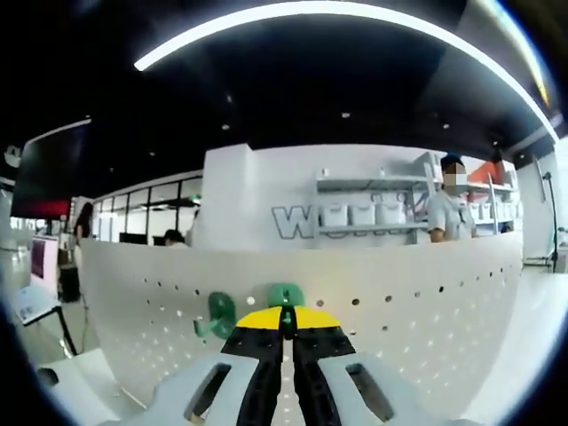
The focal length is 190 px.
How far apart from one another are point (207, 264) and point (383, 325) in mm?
146

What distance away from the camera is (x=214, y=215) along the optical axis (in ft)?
8.347

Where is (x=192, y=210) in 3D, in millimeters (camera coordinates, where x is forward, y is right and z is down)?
(3395, -1885, -178)

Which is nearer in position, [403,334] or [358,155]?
[403,334]

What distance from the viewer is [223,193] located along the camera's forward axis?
2572 millimetres

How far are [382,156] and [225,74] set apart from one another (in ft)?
8.000

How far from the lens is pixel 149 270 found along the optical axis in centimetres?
15.0

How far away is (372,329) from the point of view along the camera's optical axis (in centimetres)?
11.3

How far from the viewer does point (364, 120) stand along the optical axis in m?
2.121

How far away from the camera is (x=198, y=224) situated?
8.281 feet

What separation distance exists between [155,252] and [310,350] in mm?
165

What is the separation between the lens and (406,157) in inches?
97.11

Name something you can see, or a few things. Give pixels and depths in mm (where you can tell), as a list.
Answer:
- curved light strip (337, 11)
- white wall (257, 204): 2764 mm
- dark ceiling (293, 80): 1577 mm

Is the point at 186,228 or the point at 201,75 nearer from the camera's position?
the point at 201,75

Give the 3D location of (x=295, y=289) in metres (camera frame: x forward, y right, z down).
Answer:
(0.123, 0.006, 0.048)

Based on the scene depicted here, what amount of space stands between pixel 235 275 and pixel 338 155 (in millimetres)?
2823

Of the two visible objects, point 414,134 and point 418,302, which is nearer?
point 418,302

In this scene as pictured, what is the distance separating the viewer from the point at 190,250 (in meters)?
0.143
